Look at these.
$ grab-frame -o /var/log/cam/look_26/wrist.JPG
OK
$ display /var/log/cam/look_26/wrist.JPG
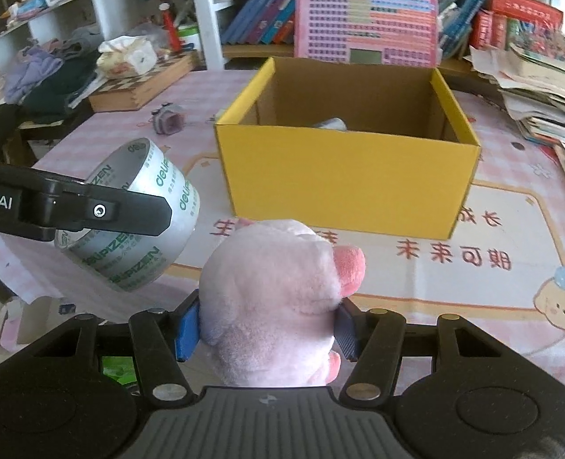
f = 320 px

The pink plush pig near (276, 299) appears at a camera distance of 113 millimeters.
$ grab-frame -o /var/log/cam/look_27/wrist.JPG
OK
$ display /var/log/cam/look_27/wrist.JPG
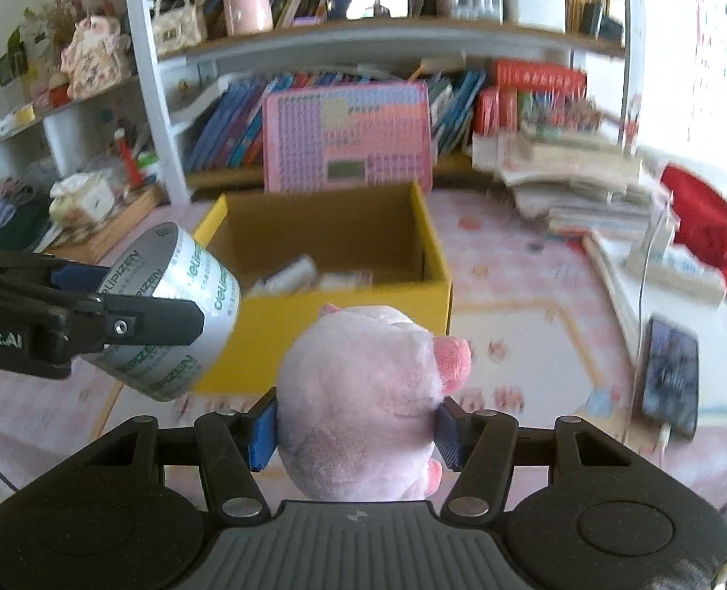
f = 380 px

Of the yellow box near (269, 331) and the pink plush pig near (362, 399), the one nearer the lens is the pink plush pig.
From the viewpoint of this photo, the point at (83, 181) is 619 millimeters away.
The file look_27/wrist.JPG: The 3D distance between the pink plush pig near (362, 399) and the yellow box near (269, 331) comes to 199 millimeters.
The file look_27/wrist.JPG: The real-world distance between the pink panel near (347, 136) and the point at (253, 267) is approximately 336 millimeters.
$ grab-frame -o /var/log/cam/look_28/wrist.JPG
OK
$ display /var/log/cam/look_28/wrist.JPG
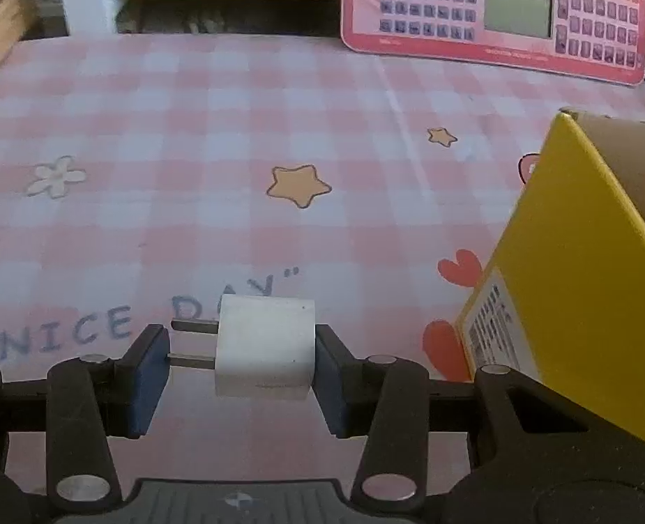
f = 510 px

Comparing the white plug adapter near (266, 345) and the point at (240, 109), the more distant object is the point at (240, 109).
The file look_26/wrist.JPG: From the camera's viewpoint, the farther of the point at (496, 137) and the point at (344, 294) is the point at (496, 137).
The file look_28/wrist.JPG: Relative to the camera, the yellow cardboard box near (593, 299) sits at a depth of 140 millimeters.
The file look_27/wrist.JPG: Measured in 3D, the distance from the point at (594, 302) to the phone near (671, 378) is 157 millimeters.
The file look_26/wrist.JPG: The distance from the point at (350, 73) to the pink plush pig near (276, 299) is 402 millimeters.
